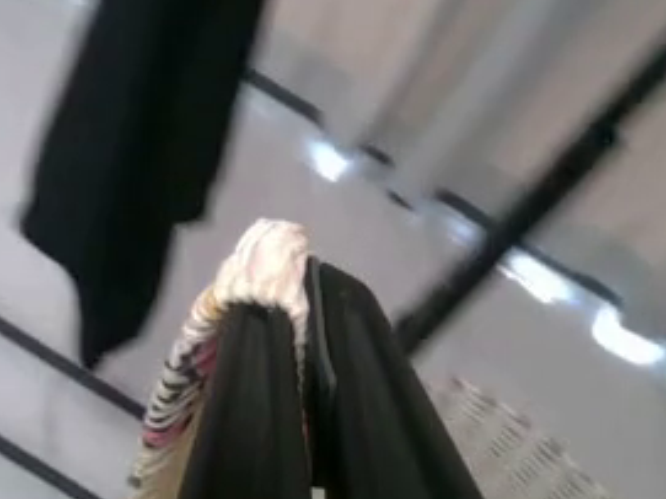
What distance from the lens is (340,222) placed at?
4.668 feet

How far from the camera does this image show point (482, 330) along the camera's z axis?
1.42 metres

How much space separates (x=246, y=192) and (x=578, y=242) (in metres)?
0.61

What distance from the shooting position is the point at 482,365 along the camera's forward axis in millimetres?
1374

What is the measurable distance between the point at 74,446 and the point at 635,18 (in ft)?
3.21

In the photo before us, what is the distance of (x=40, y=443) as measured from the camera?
97.3cm

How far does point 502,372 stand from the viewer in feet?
4.54

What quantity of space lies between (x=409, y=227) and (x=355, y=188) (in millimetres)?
121

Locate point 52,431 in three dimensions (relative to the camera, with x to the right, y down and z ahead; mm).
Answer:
(-364, 236, 990)

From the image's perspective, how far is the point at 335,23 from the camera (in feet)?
4.63

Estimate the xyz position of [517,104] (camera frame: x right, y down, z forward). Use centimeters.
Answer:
(29.2, -23.2, 135.9)

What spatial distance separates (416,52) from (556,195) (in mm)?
861

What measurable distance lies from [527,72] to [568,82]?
0.07 metres

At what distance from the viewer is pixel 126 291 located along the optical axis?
670 millimetres

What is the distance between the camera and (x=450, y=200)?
5.044ft

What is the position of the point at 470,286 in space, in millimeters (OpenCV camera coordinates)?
(98, 28, 600)

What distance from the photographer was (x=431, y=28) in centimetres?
131.2

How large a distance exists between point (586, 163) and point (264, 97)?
108.2 cm
